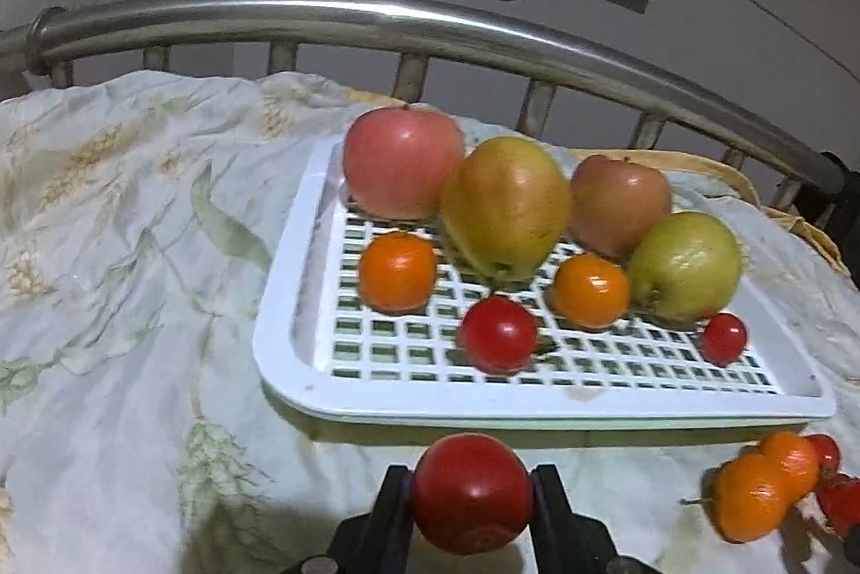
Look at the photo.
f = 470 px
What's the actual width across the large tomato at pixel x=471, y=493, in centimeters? ~2.9 cm.
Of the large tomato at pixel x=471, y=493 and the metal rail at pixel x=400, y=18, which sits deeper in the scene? The metal rail.
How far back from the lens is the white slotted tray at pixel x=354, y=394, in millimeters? ~145 mm.
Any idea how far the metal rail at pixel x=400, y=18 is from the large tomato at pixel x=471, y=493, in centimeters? ~44.1 cm.
